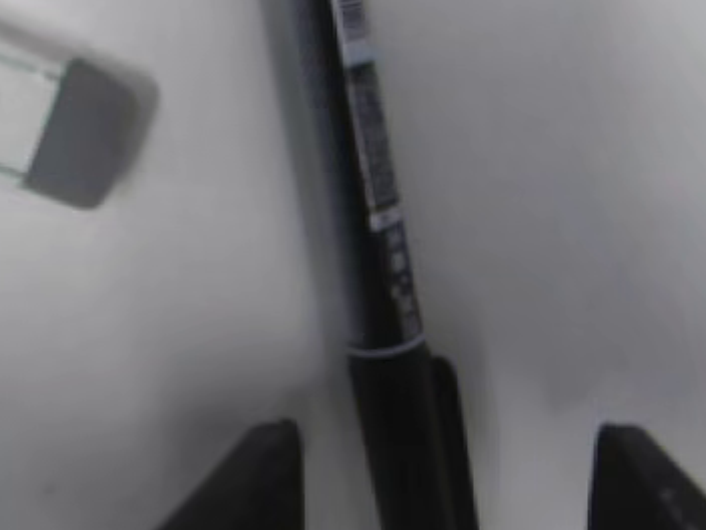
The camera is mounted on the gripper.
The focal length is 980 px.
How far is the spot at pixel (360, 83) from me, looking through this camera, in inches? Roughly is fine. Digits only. 5
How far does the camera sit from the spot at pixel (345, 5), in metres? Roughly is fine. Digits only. 0.12
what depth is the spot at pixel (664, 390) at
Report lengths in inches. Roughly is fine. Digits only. 6
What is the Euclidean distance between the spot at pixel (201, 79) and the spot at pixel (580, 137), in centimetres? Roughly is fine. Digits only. 5
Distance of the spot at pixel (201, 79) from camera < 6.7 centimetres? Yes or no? no
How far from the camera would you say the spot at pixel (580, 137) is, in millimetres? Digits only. 132
